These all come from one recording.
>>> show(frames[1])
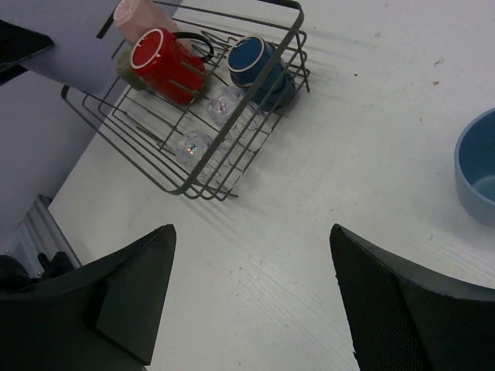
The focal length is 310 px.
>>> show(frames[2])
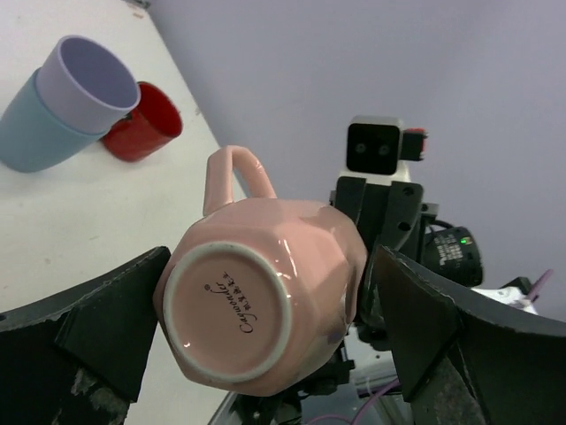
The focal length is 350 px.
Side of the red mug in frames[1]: left.
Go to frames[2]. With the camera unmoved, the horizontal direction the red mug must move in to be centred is right.
